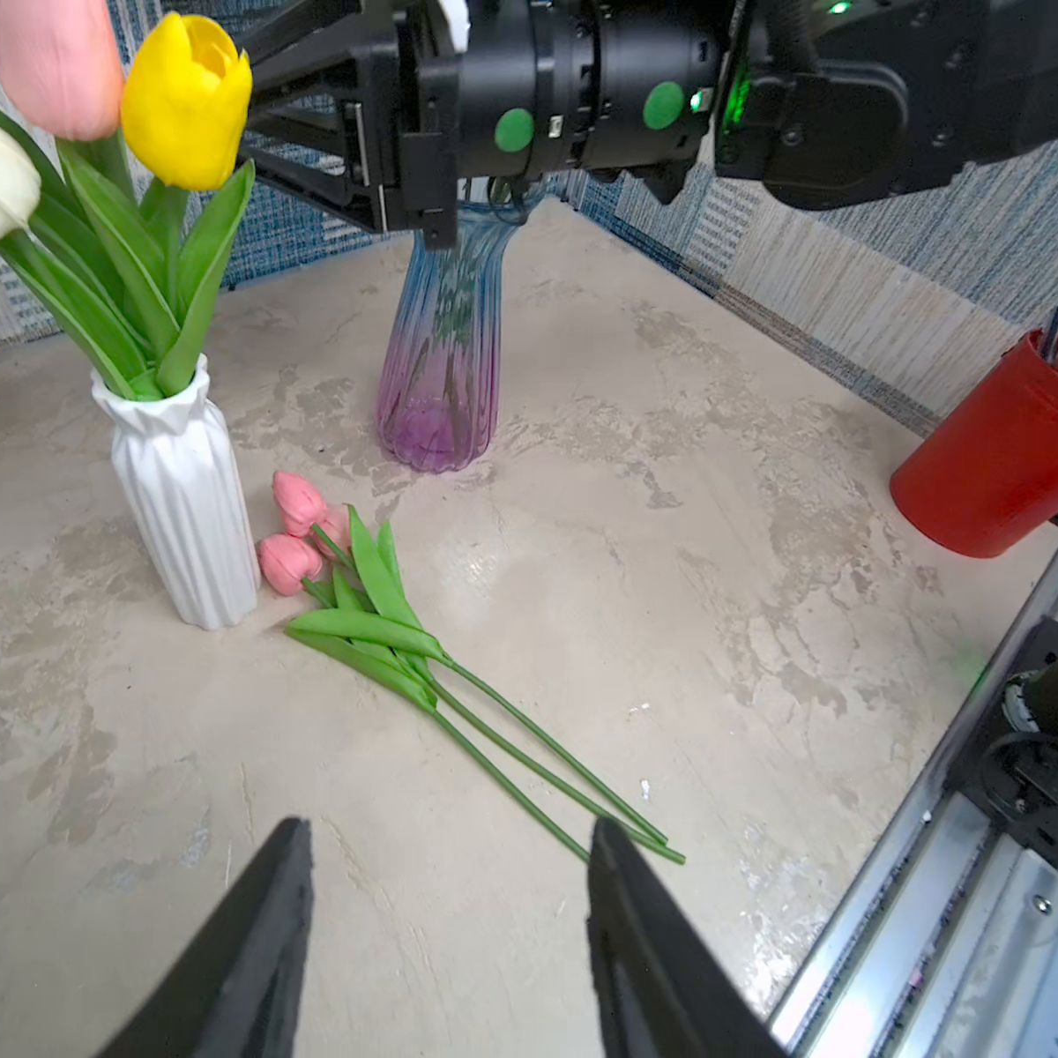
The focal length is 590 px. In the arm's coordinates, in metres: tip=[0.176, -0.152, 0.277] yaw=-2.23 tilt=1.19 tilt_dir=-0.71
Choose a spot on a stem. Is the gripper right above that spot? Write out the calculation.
Stem: pixel (450, 663)
Where the gripper would land: (401, 999)
Gap right in the image ≈ 0.022 m
Gap up in the image ≈ 0.161 m
Image right, in the arm's axes = (cos(yaw), sin(yaw)) = (cos(-2.23), sin(-2.23)) = (-0.612, -0.790)
Image up, in the arm's axes = (-sin(yaw), cos(yaw)) = (0.790, -0.612)
Move = gap right * image right + gap up * image up = 0.022 * (-0.612, -0.790) + 0.161 * (0.790, -0.612) = (0.114, -0.116) m
Goal = tip + move = (0.176, -0.152) + (0.114, -0.116) = (0.290, -0.268) m
Distance to move = sqrt(0.114^2 + (-0.116)^2) = 0.163 m
Lined up (within 0.02 m)? 0.163 >= 0.02, so no
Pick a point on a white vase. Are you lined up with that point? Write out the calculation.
White vase: pixel (174, 457)
Where the gripper would land: (401, 999)
Gap right in the image ≈ -0.125 m
Gap up in the image ≈ 0.188 m
Image right, in the arm's axes = (cos(yaw), sin(yaw)) = (cos(-2.23), sin(-2.23)) = (-0.612, -0.790)
Image up, in the arm's axes = (-sin(yaw), cos(yaw)) = (0.790, -0.612)
Move = gap right * image right + gap up * image up = -0.125 * (-0.612, -0.790) + 0.188 * (0.790, -0.612) = (0.225, -0.016) m
Goal = tip + move = (0.176, -0.152) + (0.225, -0.016) = (0.401, -0.168) m
Distance to move = sqrt(0.225^2 + (-0.016)^2) = 0.226 m
Lined up (within 0.02 m)? 0.226 >= 0.02, so no
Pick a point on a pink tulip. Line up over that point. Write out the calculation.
Pink tulip: pixel (55, 46)
Where the gripper would land: (401, 999)
Gap right in the image ≈ -0.114 m
Gap up in the image ≈ 0.175 m
Image right, in the arm's axes = (cos(yaw), sin(yaw)) = (cos(-2.23), sin(-2.23)) = (-0.612, -0.790)
Image up, in the arm's axes = (-sin(yaw), cos(yaw)) = (0.790, -0.612)
Move = gap right * image right + gap up * image up = -0.114 * (-0.612, -0.790) + 0.175 * (0.790, -0.612) = (0.208, -0.017) m
Goal = tip + move = (0.176, -0.152) + (0.208, -0.017) = (0.384, -0.169) m
Distance to move = sqrt(0.208^2 + (-0.017)^2) = 0.209 m
Lined up before moving (within 0.02 m)? 0.209 >= 0.02, so no
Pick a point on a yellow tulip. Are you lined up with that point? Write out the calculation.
Yellow tulip: pixel (191, 78)
Where the gripper would land: (401, 999)
Gap right in the image ≈ -0.076 m
Gap up in the image ≈ 0.169 m
Image right, in the arm's axes = (cos(yaw), sin(yaw)) = (cos(-2.23), sin(-2.23)) = (-0.612, -0.790)
Image up, in the arm's axes = (-sin(yaw), cos(yaw)) = (0.790, -0.612)
Move = gap right * image right + gap up * image up = -0.076 * (-0.612, -0.790) + 0.169 * (0.790, -0.612) = (0.180, -0.043) m
Goal = tip + move = (0.176, -0.152) + (0.180, -0.043) = (0.356, -0.195) m
Distance to move = sqrt(0.180^2 + (-0.043)^2) = 0.185 m
Lined up (within 0.02 m)? 0.185 >= 0.02, so no
